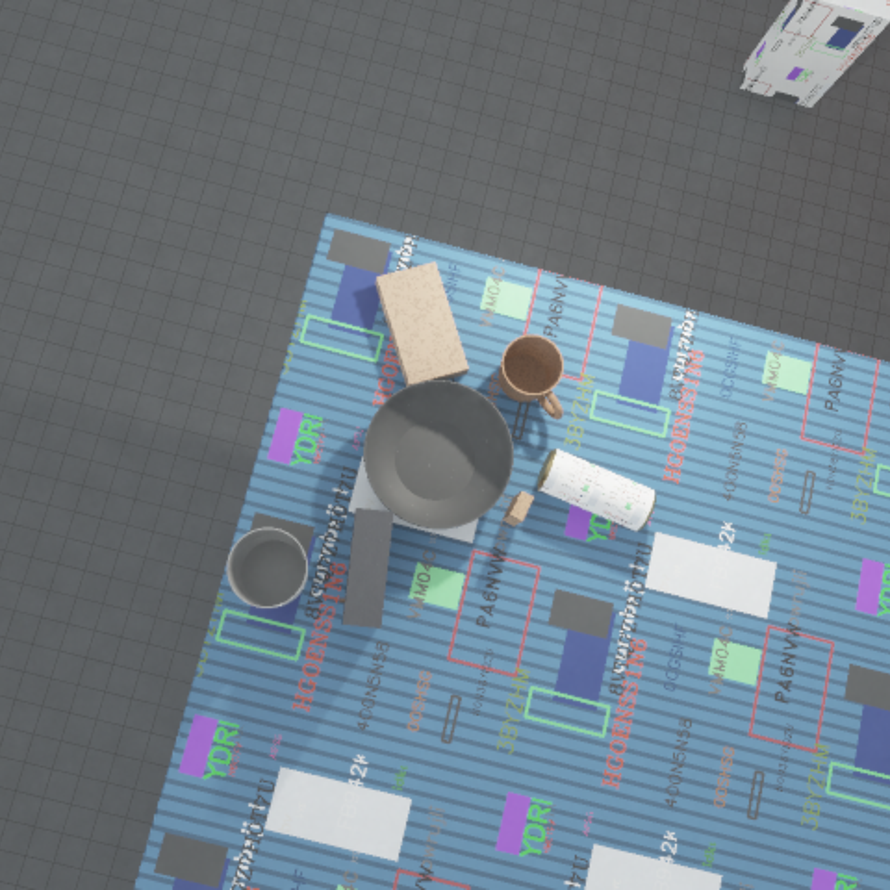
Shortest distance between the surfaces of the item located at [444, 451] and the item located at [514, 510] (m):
0.017 m
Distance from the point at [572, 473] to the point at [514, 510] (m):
0.082 m
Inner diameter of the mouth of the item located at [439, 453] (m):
0.172 m
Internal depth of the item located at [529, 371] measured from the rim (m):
0.060 m
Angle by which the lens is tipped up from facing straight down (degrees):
12°
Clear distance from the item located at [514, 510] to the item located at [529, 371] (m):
0.101 m
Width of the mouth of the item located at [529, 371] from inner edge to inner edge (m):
0.069 m
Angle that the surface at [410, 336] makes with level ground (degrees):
0°
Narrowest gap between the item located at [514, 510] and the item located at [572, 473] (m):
0.018 m
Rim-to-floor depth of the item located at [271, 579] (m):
0.109 m
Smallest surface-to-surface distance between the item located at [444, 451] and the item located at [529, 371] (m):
0.029 m
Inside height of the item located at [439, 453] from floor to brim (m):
0.049 m
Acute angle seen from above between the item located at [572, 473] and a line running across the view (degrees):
22°
